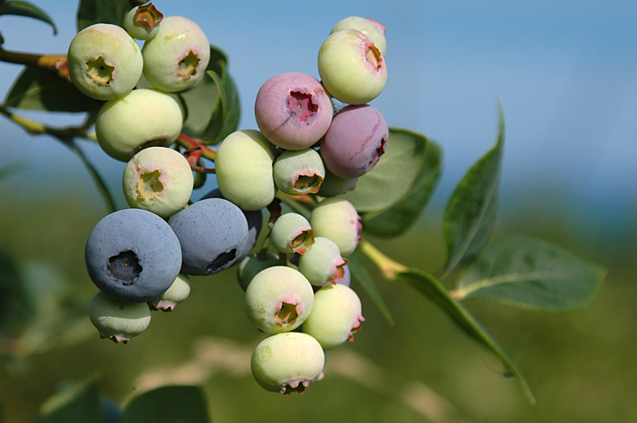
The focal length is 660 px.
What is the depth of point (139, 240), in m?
0.100
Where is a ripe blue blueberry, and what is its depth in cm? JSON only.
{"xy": [133, 256], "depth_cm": 10.2}
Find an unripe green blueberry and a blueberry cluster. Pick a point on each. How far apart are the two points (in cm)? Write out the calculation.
Unripe green blueberry: at (137, 123), depth ≈ 11.2 cm
Blueberry cluster: at (244, 181), depth ≈ 11.0 cm
Gap across the image ≈ 2.1 cm
Depth gap = 11.2 - 11.0 = 0.2 cm
Total distance = sqrt(gap across the image^2 + depth gap^2) = sqrt(2.1^2 + 0.2^2) = 2.1 cm
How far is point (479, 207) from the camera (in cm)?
16.5
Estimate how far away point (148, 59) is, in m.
0.118
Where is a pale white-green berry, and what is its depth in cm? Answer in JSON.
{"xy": [287, 362], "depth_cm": 10.9}
